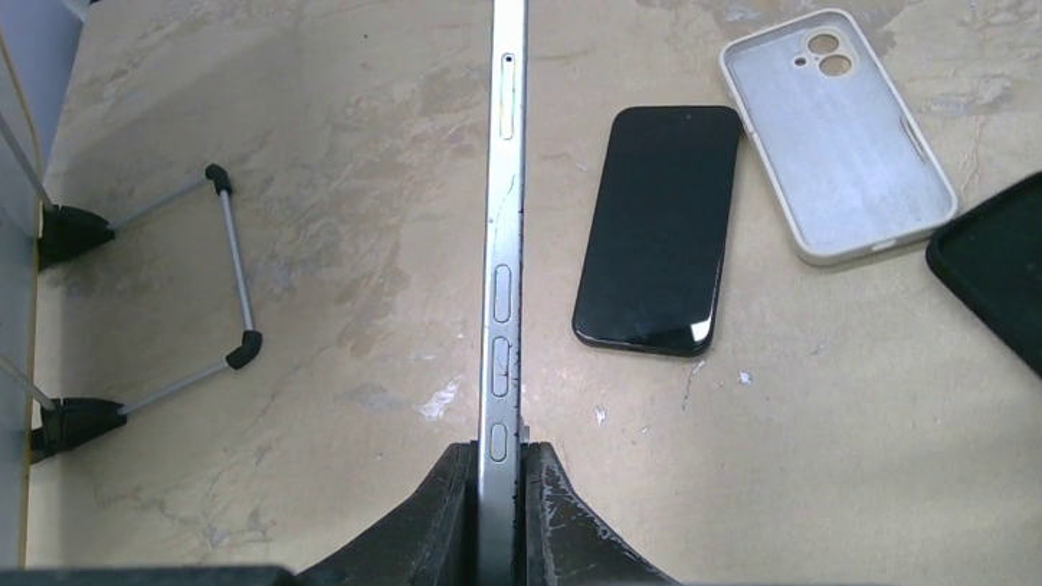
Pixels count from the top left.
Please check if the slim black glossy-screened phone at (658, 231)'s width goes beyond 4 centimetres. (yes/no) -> yes
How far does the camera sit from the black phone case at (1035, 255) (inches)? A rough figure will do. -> 11
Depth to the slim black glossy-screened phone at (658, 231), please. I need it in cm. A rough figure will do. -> 32
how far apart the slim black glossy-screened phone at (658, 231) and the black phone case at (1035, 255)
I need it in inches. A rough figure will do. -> 7
